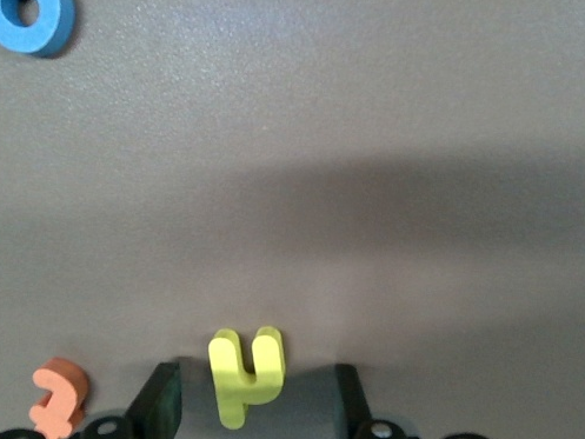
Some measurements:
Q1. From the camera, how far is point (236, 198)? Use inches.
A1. Around 5.6 inches

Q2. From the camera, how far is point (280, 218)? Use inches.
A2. Around 5.6 inches

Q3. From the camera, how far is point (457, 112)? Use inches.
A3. Around 5.2 inches

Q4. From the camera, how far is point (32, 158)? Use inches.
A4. Around 5.7 inches

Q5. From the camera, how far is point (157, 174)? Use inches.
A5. Around 5.6 inches

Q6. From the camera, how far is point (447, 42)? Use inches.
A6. Around 5.0 inches

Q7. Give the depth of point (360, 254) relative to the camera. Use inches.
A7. Around 5.6 inches

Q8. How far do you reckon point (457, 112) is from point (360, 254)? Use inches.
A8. Around 2.0 inches

